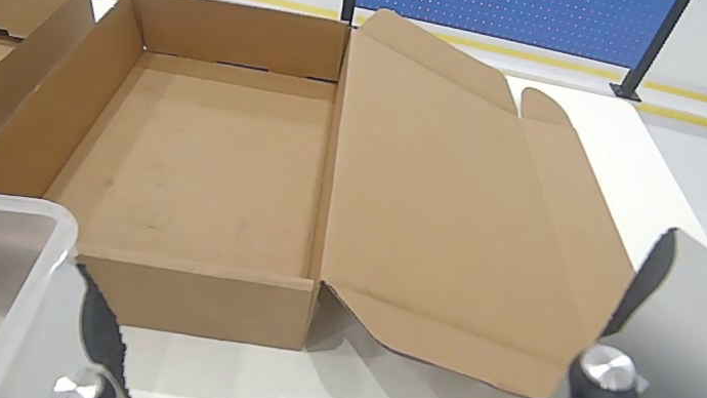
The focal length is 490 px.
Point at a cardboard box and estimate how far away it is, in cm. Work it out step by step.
Location: (232, 157)
Endpoints: (2, 121), (617, 233)
Size in pixels = √((617 - 2)² + (233 - 121)²) = 625 px
Actual size ≈ 48.5 cm
Distance = focal length × actual size / size in pixels = 490 × 48.5 / 625 = 38.0 cm
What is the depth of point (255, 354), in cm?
30.3
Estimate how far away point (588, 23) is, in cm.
226.5
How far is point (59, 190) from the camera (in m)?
0.362
